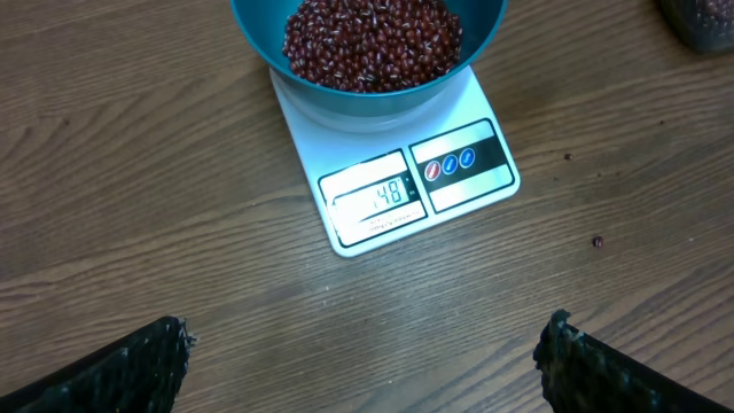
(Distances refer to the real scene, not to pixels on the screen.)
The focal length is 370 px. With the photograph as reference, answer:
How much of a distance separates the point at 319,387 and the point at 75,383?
22.5 cm

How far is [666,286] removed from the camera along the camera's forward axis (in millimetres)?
282

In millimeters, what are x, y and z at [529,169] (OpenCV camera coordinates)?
(131, -31, 302)

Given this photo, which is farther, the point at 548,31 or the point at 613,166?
the point at 548,31

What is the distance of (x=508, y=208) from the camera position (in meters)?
0.295

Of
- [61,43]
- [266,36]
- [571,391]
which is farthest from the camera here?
[61,43]

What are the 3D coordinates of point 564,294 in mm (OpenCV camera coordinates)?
(148, 66, 280)

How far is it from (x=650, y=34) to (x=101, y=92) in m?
0.486

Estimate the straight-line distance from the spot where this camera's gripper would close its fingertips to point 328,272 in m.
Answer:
0.189

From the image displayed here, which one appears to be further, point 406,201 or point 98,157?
point 98,157

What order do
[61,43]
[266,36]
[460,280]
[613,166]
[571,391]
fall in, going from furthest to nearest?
[61,43] > [613,166] > [460,280] > [266,36] > [571,391]

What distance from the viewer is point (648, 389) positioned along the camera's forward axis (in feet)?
0.205

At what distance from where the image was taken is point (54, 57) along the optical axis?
321 mm

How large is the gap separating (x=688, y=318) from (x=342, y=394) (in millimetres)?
264

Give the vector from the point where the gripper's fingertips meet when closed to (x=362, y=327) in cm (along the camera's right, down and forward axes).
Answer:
(-0.3, 5.4, 17.8)

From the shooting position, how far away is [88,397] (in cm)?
6.5

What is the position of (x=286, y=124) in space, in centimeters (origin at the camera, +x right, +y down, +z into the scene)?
(-6.8, -6.9, 30.9)

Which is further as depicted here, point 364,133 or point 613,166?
point 613,166

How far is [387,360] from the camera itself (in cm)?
26.8

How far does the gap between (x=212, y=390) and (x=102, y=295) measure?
0.110m

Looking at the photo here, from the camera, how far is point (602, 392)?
0.074 meters

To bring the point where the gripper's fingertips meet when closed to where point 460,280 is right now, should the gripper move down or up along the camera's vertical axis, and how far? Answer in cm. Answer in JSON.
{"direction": "down", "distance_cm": 2.1}

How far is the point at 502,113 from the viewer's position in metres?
0.313

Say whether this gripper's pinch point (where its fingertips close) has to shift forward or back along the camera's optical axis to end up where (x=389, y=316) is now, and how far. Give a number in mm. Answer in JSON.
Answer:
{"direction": "forward", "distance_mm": 180}

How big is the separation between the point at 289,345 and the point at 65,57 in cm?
31.4

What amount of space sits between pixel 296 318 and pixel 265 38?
19.8 cm

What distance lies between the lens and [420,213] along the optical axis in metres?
0.277
